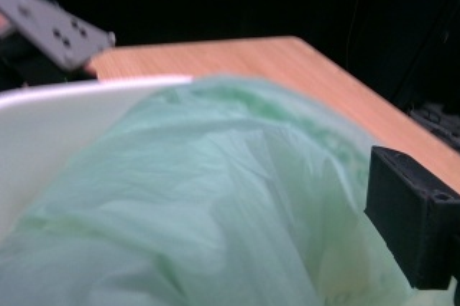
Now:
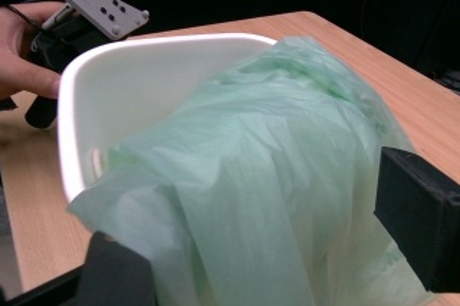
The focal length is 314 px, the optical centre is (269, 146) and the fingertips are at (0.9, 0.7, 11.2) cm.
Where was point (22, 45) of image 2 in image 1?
out of view
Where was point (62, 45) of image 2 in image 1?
[3, 67]
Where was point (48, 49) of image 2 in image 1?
out of view
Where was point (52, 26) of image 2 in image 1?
out of view
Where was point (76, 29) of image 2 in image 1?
[24, 49]
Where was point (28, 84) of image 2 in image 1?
out of view
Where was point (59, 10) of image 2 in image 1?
[3, 24]
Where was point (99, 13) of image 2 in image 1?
[51, 36]
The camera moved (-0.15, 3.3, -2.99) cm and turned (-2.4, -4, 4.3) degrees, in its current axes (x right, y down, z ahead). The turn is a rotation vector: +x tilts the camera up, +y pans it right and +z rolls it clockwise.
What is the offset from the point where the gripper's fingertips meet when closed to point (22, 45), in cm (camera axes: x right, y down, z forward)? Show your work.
In image 1: out of view, so can't triangulate
Depth by eye ≈ 25.3 cm
Right of the camera ≈ -20.2 cm
Down from the camera ≈ -8.3 cm
Offset = (right, down, depth) - fingertips = (-20.2, -8.3, 25.3) - (0.9, 0.7, 11.2) = (-21.1, -9.0, 14.1) cm
Would closing now pinch that exact spot? no
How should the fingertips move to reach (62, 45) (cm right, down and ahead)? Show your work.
In image 1: (3, 67)
Lens distortion: small
Without the rotation = (3, 67) rotated by (2.4, 4, -4.3) degrees = (31, 76)
Disparity in x = 31 - 62 = -31 px
Pixels from centre = 31 - 269 = -238 px
Depth = (focal length × move right - pixels from centre × move ahead) / disparity = (314 × (-0.15) - (-238) × (-2.99)) / (-31) = (-47.1 - 711.62) / (-31) = -758.72 / (-31) = 24.5 cm
Right of the camera ≈ -16.4 cm
Down from the camera ≈ -8.0 cm
Offset = (right, down, depth) - fingertips = (-16.4, -8.0, 24.5) - (0.9, 0.7, 11.2) = (-17.3, -8.7, 13.3) cm
Would closing now pinch that exact spot? no
